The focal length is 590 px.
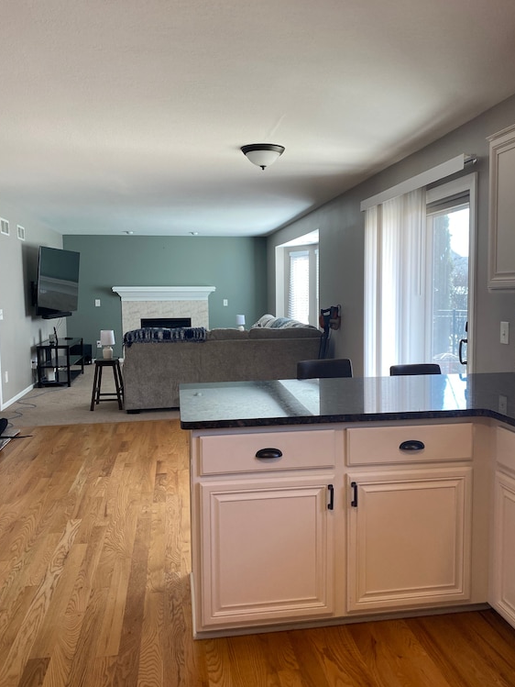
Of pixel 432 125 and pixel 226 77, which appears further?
pixel 432 125

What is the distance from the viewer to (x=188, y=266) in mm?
11355

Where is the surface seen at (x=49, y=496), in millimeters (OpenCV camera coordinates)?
(-1351, 992, 3835)

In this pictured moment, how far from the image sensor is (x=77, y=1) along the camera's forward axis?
2.22m

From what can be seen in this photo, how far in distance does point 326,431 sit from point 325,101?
2084mm

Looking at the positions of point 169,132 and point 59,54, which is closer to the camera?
point 59,54

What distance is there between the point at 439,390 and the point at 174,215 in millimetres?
6281

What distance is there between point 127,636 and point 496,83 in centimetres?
316

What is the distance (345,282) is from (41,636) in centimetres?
488

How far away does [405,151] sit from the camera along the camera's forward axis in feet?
15.0

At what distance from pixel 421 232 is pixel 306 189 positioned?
6.29ft

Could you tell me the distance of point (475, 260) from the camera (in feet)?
12.2

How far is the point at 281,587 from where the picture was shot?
2.21 metres

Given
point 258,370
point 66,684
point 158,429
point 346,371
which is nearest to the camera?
point 66,684

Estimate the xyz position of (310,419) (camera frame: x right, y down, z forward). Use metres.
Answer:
(0.19, 0.28, 2.16)

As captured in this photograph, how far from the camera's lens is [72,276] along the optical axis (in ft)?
30.5

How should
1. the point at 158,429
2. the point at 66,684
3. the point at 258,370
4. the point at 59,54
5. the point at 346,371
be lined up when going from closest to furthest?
the point at 66,684 < the point at 59,54 < the point at 346,371 < the point at 158,429 < the point at 258,370

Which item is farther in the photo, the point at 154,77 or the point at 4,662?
the point at 154,77

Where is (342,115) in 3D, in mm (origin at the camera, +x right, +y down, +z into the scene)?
(524, -1409, 3645)

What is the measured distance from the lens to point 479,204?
366 cm

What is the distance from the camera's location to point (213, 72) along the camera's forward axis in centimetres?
294

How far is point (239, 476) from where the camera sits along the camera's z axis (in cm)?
216

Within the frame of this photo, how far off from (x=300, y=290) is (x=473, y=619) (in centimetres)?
775
